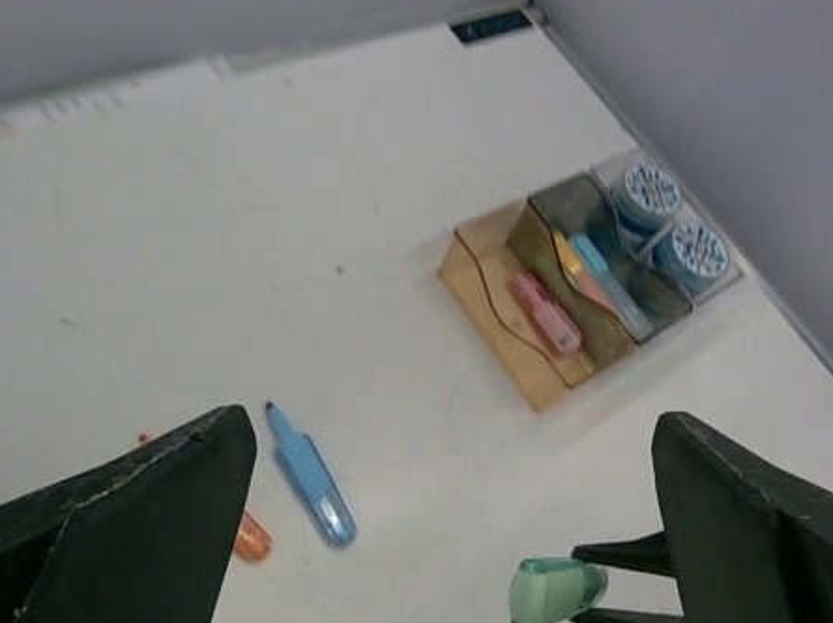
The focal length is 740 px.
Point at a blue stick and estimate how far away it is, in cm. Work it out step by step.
Position in the image: (307, 474)
Endpoints: (268, 401), (346, 546)
Size in the image = √((346 − 268)² + (546 − 401)²) = 165 px
Physical size ≈ 11.9 cm
Depth = focal length × physical size ÷ size in the image = 740 × 11.9 ÷ 165 = 53.4 cm
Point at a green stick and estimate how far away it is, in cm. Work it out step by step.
Position in the image: (556, 594)
Endpoints: (556, 559), (559, 622)
Size in the image = √((559 − 556)² + (622 − 559)²) = 63 px
Physical size ≈ 2.4 cm
Depth = focal length × physical size ÷ size in the image = 740 × 2.4 ÷ 63 = 28.2 cm
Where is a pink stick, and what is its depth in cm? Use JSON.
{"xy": [543, 315], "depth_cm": 63.9}
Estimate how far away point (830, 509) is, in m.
0.09
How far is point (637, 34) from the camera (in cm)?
82.1
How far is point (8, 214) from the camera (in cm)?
54.1
